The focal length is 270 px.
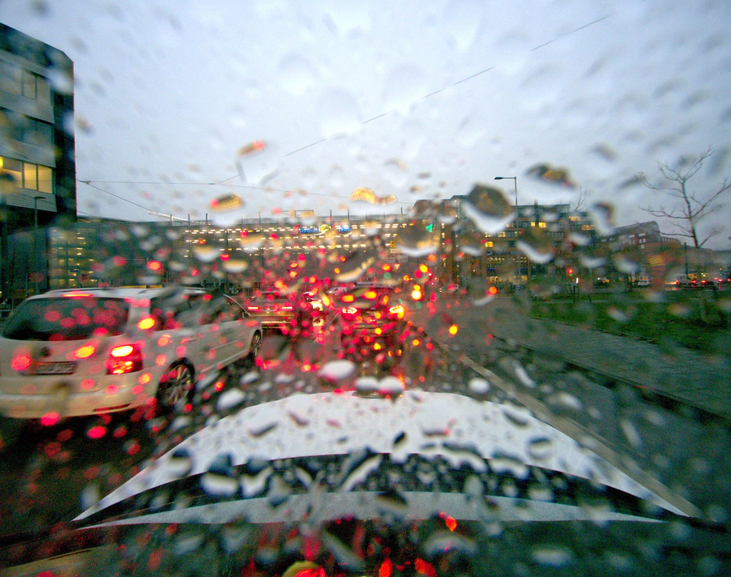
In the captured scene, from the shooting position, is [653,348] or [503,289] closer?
[653,348]

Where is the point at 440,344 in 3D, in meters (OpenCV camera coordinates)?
(1.94, 1.58, 7.54)

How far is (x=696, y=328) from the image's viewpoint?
7299 mm

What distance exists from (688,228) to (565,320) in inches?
163

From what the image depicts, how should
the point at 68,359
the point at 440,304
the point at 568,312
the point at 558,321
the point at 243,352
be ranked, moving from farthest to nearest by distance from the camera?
the point at 440,304 > the point at 568,312 > the point at 558,321 > the point at 243,352 > the point at 68,359

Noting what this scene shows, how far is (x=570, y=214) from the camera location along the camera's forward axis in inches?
588

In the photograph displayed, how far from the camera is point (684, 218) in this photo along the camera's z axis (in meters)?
8.03

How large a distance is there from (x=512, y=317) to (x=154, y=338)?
1198 centimetres

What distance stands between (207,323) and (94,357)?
1.44 metres

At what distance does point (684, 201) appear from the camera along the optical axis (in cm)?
804

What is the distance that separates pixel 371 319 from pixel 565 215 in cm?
1462

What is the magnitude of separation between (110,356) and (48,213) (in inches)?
1262

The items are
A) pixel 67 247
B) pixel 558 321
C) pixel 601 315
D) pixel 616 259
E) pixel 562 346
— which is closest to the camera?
pixel 562 346

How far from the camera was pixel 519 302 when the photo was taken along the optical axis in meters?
19.2

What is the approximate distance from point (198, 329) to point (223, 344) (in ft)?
2.41

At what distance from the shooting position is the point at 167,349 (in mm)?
3477

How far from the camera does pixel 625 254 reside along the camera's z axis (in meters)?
31.8

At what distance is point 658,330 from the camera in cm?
716

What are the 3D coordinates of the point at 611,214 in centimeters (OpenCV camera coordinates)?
(1190, -352, 1351)

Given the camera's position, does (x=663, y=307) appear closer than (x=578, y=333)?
No

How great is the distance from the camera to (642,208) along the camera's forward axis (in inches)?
349

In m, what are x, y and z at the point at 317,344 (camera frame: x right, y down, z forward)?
(-1.38, 1.49, 7.15)

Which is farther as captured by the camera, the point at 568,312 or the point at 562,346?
the point at 568,312
